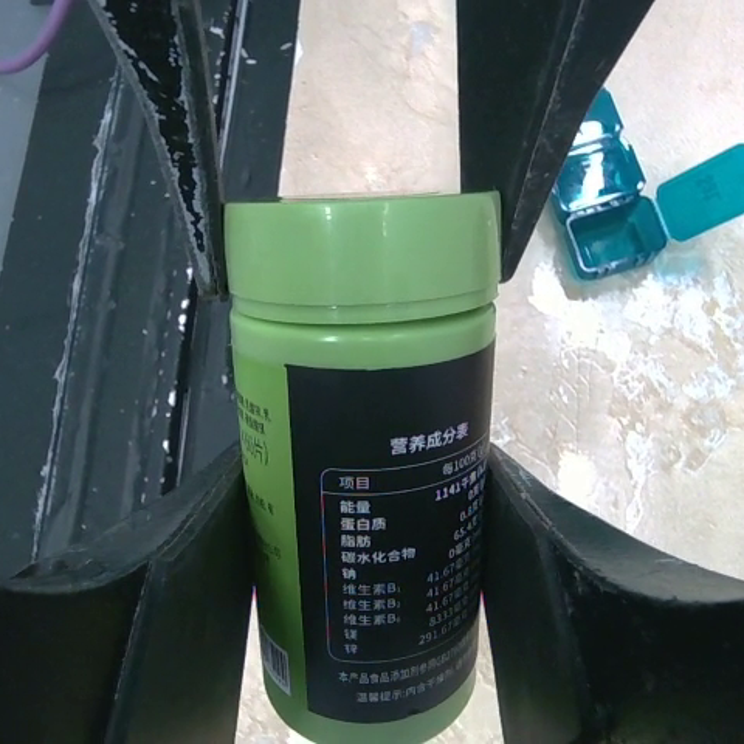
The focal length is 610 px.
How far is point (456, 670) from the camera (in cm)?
12.2
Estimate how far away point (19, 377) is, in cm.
31.7
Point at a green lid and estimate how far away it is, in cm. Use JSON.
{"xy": [396, 259], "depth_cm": 9.0}
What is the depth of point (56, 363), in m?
0.316
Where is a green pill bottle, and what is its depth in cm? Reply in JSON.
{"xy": [365, 298], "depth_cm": 9.0}
